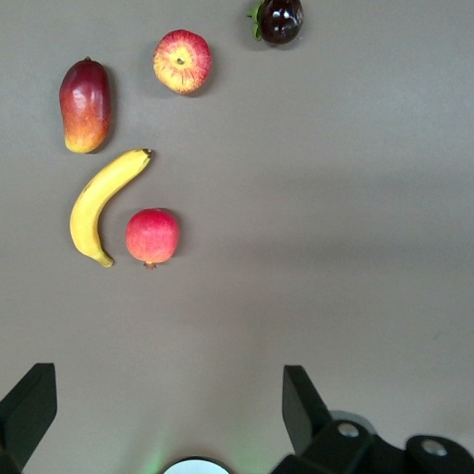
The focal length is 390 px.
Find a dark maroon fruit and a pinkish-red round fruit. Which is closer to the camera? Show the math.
Dark maroon fruit: pixel (277, 15), depth ≈ 46.8 cm
Pinkish-red round fruit: pixel (153, 227), depth ≈ 53.0 cm
Compare the depths: 46.8 < 53.0
Closer to the camera: dark maroon fruit
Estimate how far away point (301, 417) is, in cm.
12.6
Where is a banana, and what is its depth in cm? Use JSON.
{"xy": [109, 180], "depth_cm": 54.4}
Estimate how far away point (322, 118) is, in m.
0.543
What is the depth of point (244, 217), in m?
0.585
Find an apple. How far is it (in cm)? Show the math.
Pixel: (182, 60)
Opposite edges: (156, 48), (208, 74)
Apparent size = √((208 − 156)² + (74 − 48)²) = 58 px
Actual size ≈ 7.1 cm
Depth = focal length × actual size ÷ apparent size = 390 × 7.1 ÷ 58 = 47.7 cm
